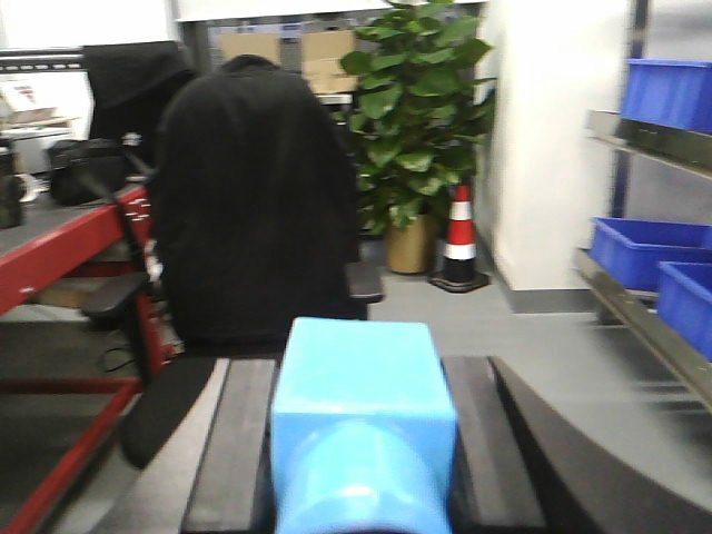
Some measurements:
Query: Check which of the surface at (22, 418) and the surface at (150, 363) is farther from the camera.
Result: The surface at (22, 418)
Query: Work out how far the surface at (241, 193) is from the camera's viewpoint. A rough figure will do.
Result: ~1.4 m
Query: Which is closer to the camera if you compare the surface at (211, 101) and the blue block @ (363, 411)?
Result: The blue block @ (363, 411)
